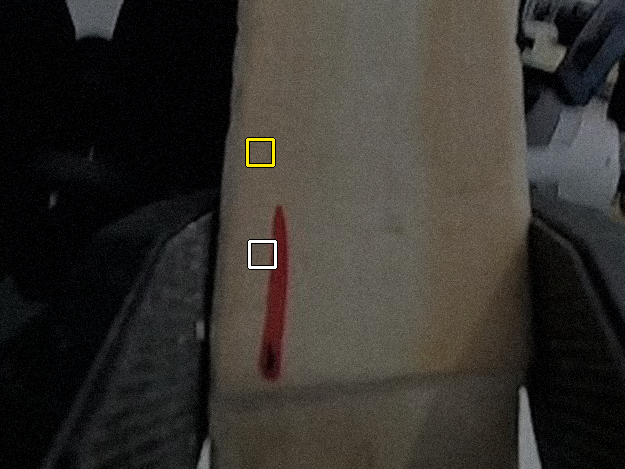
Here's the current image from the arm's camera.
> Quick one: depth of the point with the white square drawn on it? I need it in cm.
Around 7.8 cm.
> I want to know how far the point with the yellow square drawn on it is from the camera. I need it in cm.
Around 7.9 cm.
